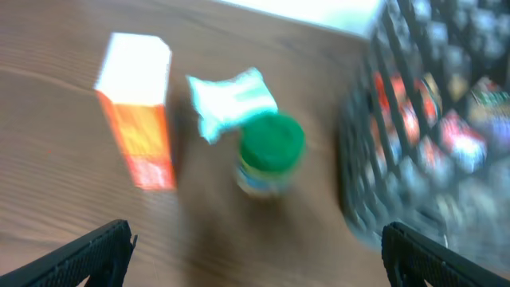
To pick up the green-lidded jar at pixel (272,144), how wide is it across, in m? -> About 0.059 m
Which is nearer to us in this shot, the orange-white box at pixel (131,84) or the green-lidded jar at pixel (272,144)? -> The orange-white box
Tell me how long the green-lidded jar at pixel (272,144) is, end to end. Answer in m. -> About 0.096 m
